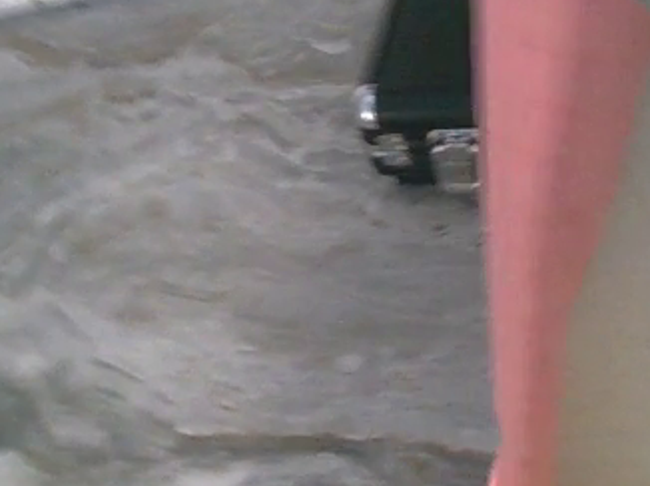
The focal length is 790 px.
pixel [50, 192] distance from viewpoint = 19.9 inches
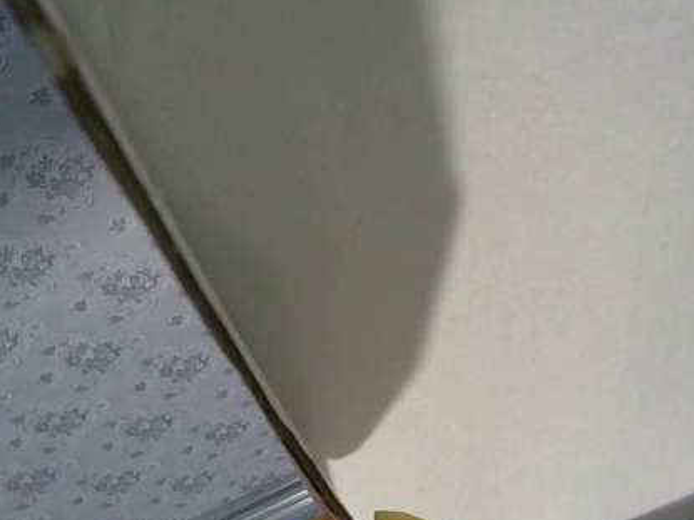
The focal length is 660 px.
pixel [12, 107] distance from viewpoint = 18.5 inches
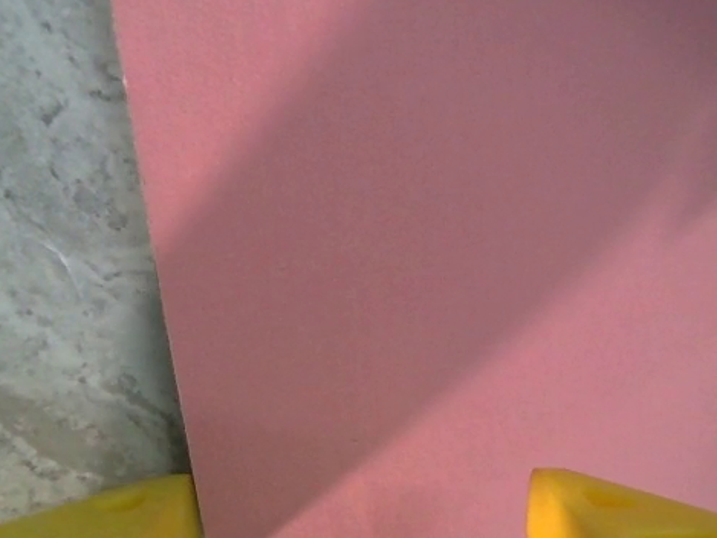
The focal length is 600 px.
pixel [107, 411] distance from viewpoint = 3.3 inches
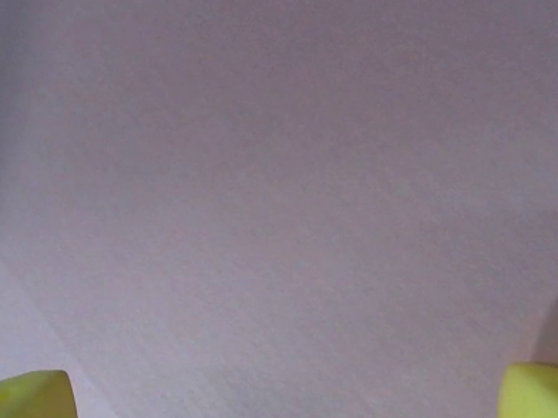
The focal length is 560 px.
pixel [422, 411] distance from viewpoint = 4.3 inches
